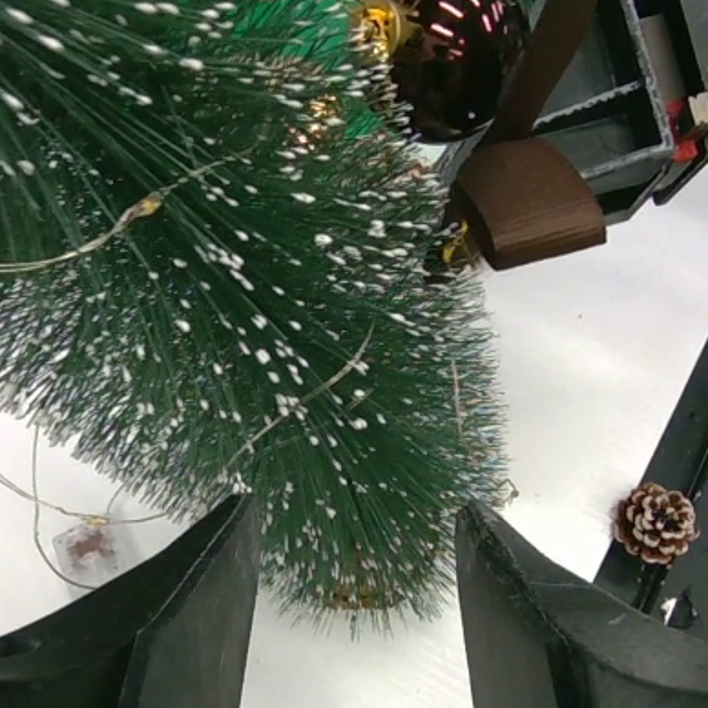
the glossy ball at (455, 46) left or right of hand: Right
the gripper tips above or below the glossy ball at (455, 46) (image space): Below
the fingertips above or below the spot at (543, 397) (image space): Below
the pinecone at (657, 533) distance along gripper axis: 11 centimeters
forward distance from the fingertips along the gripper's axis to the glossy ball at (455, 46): 7 centimeters
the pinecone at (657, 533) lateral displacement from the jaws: Right by 16 centimeters
